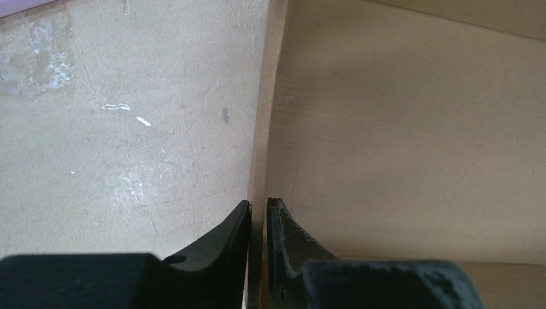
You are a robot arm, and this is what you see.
Estimate the distance that separates the spot at pixel <489, 168> and the spot at pixel <382, 257>. (in centimeters) Leave out the unit.
10.6
In terms of distance from the camera, does the spot at pixel <208, 257> exceed the spot at pixel <158, 157>? (Y/N)
N
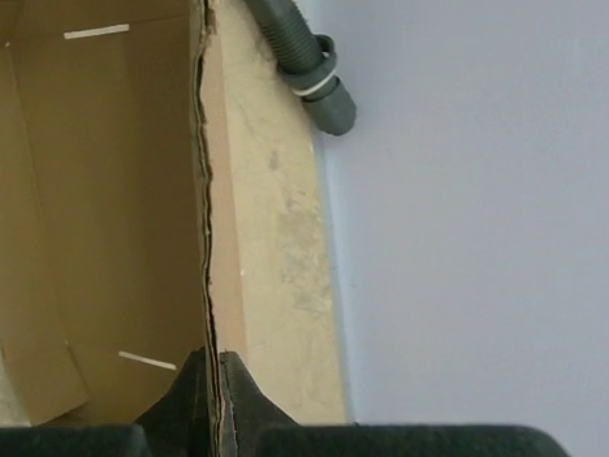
Estimate the distance that separates the spot at pixel <276, 120> and the spot at pixel <175, 405>. (in centimeters) Leave out the unit.
59.8
In terms of distance from the camera, does the spot at pixel <452, 362> exceed the spot at pixel <551, 453>? (Y/N)
Y
